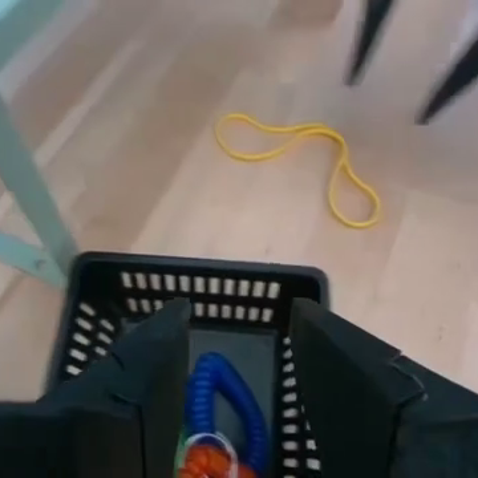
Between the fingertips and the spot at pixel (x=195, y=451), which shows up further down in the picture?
the spot at pixel (x=195, y=451)
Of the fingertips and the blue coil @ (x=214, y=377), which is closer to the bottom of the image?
the blue coil @ (x=214, y=377)
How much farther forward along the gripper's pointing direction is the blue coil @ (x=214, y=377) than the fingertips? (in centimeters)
about 6.9 centimeters
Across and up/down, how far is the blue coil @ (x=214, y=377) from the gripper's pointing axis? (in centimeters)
0.3 centimeters left and 7.1 centimeters down
